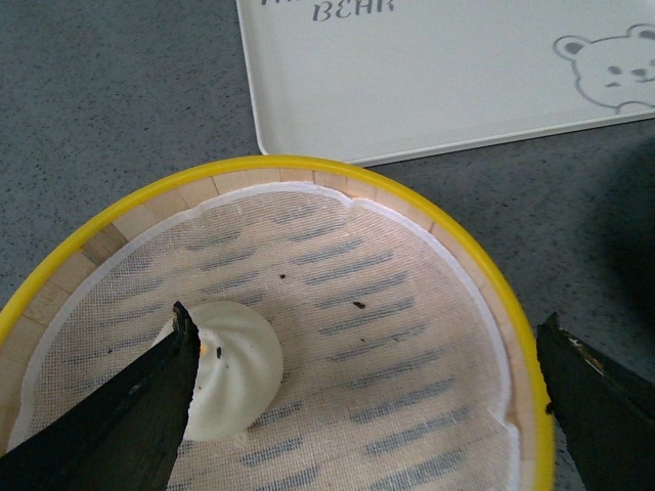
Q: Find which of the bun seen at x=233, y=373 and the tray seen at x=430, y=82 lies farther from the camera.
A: The tray.
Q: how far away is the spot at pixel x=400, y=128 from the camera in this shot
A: Around 11.7 inches.
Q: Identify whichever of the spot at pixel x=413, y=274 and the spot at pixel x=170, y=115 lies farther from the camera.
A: The spot at pixel x=170, y=115.
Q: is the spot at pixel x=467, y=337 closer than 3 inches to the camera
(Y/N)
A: N.
